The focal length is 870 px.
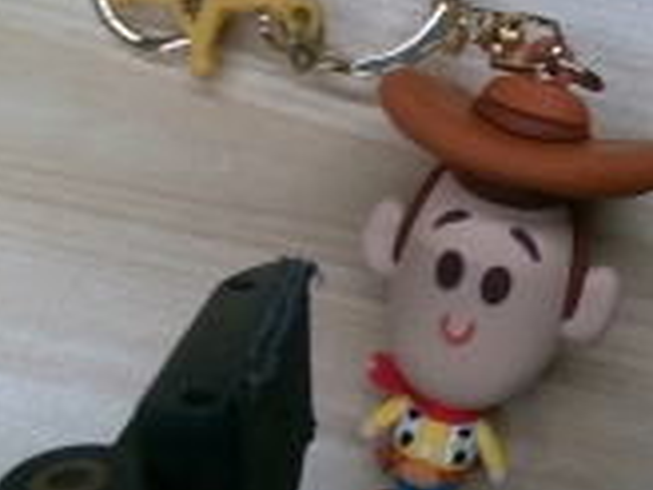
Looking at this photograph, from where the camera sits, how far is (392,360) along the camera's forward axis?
124 millimetres

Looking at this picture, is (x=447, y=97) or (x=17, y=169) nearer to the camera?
(x=447, y=97)

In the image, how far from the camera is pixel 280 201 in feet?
0.45

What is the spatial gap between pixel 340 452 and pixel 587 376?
4.0 centimetres

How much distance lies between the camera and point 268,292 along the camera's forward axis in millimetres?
94

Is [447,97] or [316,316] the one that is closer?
[447,97]

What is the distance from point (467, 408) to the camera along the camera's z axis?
4.74 inches

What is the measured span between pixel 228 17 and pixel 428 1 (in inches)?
1.21

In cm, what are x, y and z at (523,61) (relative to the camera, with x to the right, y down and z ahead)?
(2.6, -2.4, 11.2)

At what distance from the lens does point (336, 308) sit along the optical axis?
136mm

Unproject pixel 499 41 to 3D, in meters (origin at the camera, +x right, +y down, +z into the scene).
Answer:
(0.022, -0.026, 0.110)

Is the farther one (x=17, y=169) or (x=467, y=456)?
(x=17, y=169)

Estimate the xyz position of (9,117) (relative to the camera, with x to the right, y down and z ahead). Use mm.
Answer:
(-49, -20, 144)

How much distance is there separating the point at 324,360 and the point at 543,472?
0.127 ft

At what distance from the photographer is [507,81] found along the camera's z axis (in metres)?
0.11

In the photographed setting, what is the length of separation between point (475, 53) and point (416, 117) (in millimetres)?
28

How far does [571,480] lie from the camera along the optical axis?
13.0 cm

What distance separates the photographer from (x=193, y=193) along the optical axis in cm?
14.0

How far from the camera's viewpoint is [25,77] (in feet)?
0.47

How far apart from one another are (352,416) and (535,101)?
0.06 metres
